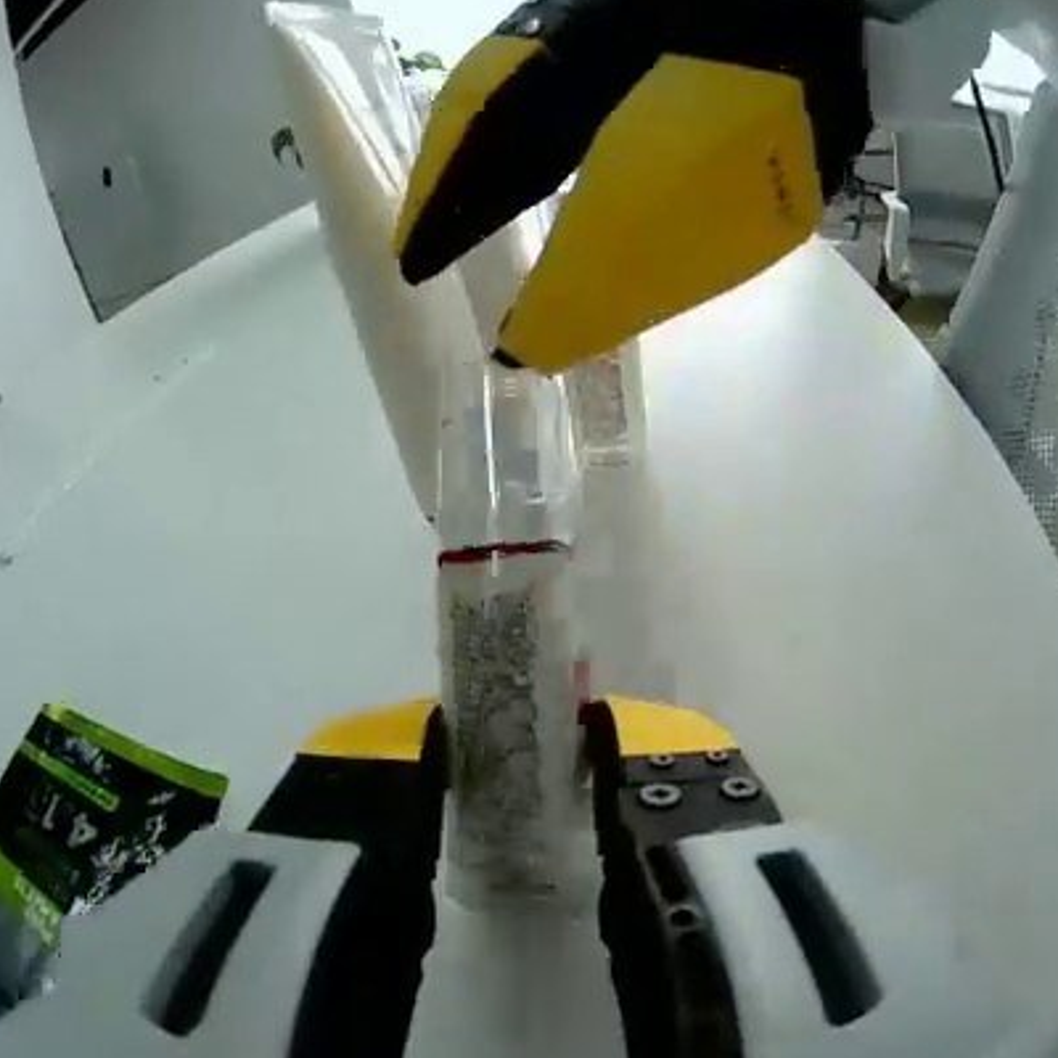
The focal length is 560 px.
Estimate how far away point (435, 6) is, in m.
1.865
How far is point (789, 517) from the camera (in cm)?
18.7
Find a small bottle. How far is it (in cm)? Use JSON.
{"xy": [517, 681], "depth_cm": 9.3}
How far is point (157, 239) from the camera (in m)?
2.665
